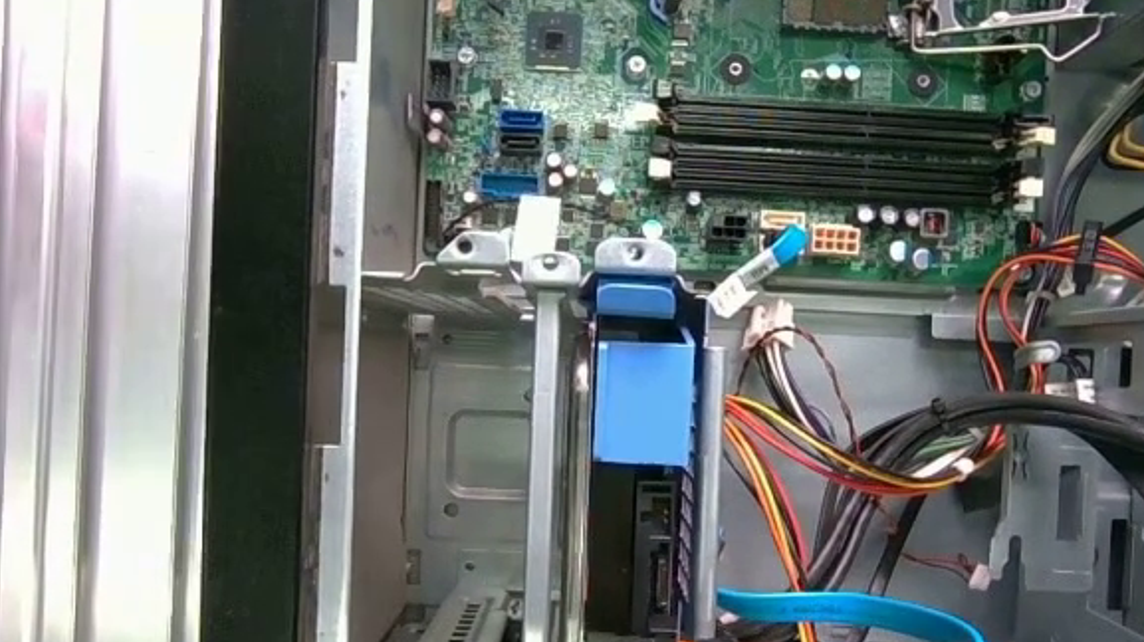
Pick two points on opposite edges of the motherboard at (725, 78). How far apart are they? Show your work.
True size: about 24.5 cm
Endpoints: (430, 70), (1044, 88)
Size in the image = sqrt((1044 - 430)^2 + (88 - 70)^2) = 614 px
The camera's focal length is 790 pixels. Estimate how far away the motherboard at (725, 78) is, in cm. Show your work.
Depth = focal length * true size / size in the image = 790 * 24.5 / 614 = 31.5 cm
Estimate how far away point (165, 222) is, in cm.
32.3
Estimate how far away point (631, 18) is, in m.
0.310
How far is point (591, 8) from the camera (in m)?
0.310
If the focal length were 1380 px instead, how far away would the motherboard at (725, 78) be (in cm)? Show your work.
Depth = focal length * true size / size in the image = 1380 * 24.5 / 614 = 55.1 cm
